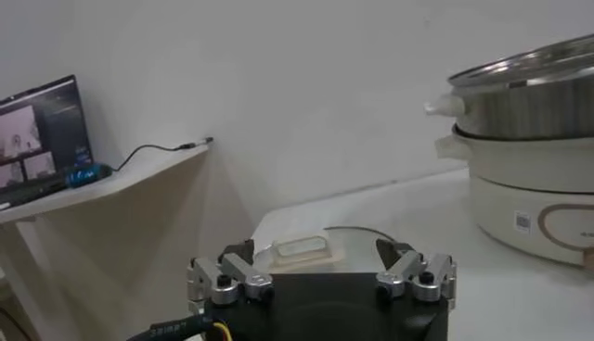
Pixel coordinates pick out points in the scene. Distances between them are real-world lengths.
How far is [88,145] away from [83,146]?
17mm

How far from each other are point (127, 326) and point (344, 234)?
2.850 ft

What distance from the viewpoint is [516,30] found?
593mm

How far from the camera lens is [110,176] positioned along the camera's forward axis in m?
0.578

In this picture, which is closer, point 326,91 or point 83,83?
point 326,91

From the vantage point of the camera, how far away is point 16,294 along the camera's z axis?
2.585 feet

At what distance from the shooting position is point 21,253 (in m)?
0.787

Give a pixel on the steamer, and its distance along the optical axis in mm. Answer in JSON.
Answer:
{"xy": [529, 88], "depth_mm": 285}

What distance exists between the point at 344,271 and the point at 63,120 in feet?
2.624

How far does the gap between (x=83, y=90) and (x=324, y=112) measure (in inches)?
25.05

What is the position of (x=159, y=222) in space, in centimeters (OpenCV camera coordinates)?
(-39.7, 13.9, 85.6)

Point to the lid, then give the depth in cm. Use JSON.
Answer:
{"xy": [345, 240], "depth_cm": 52.1}

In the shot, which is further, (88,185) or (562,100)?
(88,185)

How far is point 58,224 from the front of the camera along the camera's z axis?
91.5 centimetres

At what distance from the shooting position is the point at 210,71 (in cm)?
72.0

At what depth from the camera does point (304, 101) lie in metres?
0.701

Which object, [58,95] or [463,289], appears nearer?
[463,289]

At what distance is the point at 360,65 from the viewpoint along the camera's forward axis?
66.0cm

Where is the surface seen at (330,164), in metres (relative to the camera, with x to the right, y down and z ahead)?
(0.074, -0.021, 0.733)
